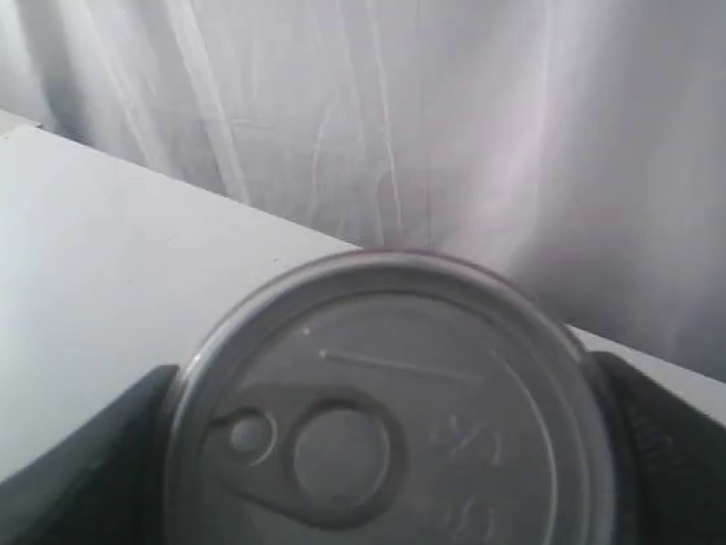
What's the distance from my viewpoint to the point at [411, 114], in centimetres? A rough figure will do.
76 centimetres.
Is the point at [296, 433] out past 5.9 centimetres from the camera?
Yes.
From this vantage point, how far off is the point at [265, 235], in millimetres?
898 millimetres.
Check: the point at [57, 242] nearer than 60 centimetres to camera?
No.
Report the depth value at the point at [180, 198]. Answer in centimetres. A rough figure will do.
98 centimetres.
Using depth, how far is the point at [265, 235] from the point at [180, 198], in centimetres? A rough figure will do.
18 centimetres.
